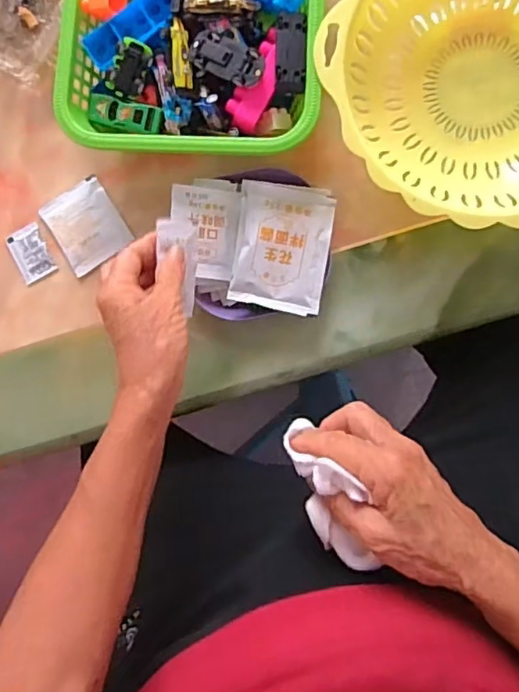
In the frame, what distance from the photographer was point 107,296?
1.267ft

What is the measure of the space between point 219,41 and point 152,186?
0.491 feet

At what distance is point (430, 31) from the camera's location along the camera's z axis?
0.464 metres

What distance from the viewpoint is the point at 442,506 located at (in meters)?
0.349

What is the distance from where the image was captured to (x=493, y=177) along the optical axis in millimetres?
467

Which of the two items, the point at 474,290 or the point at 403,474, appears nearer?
the point at 403,474

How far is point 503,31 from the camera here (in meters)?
0.457

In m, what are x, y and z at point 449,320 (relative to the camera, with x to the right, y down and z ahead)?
(0.171, -0.027, 0.514)

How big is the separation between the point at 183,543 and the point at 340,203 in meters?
0.327

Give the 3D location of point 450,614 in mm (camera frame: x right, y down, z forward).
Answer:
(110, 150, 358)

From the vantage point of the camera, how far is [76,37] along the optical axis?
449 mm

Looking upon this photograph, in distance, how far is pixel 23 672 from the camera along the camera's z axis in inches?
12.71

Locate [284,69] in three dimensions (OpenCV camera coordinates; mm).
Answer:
(20, -223, 428)

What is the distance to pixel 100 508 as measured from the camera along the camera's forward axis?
35.2 cm

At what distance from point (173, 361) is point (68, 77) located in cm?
26.8

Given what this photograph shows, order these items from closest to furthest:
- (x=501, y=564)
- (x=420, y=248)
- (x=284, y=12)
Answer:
(x=501, y=564) < (x=284, y=12) < (x=420, y=248)

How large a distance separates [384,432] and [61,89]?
371 mm

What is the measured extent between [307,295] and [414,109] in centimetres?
19.1

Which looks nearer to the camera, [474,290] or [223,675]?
[223,675]

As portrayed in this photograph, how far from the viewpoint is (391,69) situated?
471mm

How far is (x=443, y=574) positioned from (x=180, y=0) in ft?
1.480

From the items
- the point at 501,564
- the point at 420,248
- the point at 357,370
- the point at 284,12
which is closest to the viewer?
the point at 501,564

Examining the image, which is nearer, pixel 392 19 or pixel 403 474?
pixel 403 474
